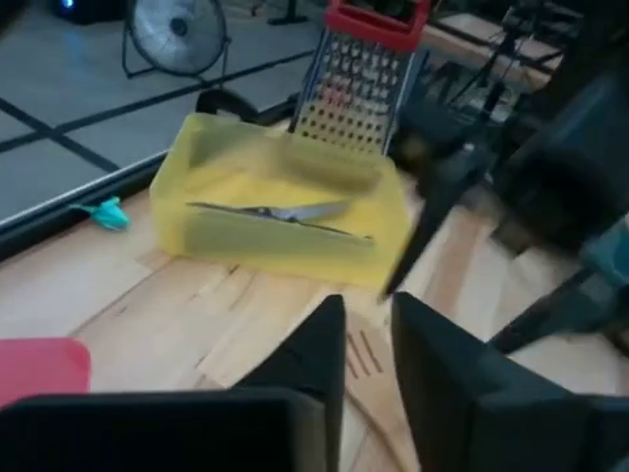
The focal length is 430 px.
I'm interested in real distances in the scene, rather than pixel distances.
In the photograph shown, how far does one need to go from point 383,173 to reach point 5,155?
1873 millimetres

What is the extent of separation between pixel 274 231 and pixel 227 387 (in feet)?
0.46

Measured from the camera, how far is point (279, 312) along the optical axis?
15.48 inches

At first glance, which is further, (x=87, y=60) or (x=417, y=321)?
(x=87, y=60)

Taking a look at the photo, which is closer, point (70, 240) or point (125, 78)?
point (70, 240)

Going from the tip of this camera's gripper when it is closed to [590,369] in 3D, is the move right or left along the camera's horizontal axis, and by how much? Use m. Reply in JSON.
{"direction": "right", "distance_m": 0.277}

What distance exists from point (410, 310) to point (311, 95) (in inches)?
18.84

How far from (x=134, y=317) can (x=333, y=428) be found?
32.9cm

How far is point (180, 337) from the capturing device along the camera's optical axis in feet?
1.14

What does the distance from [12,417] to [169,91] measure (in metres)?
2.87

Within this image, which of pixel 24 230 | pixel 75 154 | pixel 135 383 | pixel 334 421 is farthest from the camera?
pixel 75 154

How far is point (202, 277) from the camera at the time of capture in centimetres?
40.4

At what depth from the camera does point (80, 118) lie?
2.15m

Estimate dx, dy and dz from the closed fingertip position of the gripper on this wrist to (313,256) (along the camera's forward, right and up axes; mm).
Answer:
(303, -15, 0)

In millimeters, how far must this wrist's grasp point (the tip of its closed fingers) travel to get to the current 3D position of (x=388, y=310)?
330

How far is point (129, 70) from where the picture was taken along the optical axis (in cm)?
270.0

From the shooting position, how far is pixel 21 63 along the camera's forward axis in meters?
2.43

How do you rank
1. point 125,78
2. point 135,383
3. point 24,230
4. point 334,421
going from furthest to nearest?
1. point 125,78
2. point 24,230
3. point 135,383
4. point 334,421

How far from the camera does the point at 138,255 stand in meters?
0.41

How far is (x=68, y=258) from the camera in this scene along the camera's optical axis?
382 mm

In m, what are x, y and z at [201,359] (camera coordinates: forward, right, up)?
(0.337, -0.089, -0.098)

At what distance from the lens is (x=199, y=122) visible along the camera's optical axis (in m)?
0.51

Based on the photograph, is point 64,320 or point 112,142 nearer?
point 64,320

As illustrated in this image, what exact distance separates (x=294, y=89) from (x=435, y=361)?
322.7cm

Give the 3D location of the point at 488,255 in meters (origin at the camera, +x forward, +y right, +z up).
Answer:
(0.553, 0.231, -0.025)

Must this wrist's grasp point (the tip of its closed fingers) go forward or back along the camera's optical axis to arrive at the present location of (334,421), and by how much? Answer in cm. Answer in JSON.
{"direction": "back", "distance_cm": 4.4}

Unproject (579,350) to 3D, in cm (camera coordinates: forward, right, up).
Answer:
(44.9, 29.2, -12.6)
